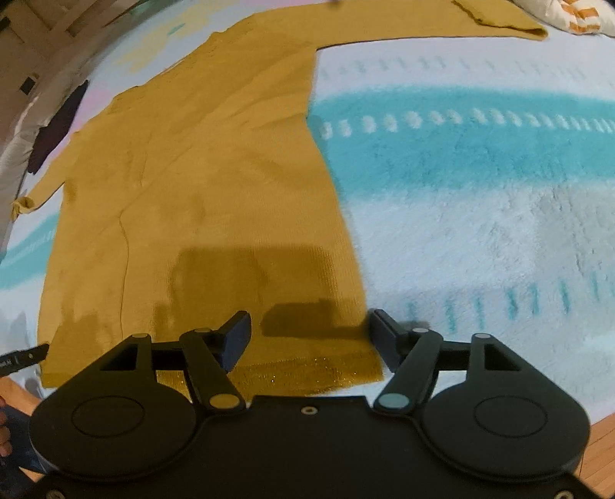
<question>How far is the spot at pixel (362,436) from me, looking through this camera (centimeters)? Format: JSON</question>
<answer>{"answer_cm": 4.9}</answer>
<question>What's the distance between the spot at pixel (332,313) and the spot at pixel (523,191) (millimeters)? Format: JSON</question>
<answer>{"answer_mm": 150}</answer>
